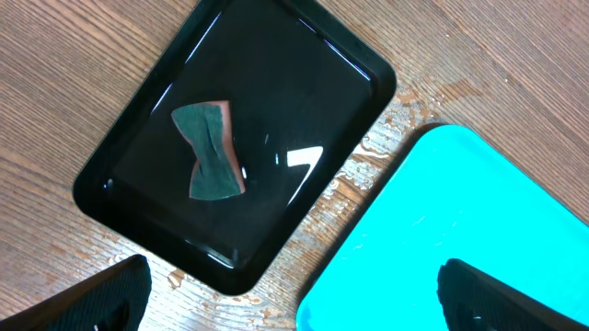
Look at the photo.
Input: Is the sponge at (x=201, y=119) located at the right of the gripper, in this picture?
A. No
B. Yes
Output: A
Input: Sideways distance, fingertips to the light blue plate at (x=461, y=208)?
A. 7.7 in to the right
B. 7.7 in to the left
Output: A
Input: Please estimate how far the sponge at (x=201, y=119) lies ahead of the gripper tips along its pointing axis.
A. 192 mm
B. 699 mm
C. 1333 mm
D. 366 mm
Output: A
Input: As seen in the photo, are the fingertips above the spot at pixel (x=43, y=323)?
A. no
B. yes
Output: B
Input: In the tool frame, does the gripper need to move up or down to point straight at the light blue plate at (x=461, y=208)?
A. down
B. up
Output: A
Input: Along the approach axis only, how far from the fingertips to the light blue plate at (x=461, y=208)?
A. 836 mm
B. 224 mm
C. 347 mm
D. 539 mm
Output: B
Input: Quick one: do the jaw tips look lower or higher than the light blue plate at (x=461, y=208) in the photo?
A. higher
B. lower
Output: B
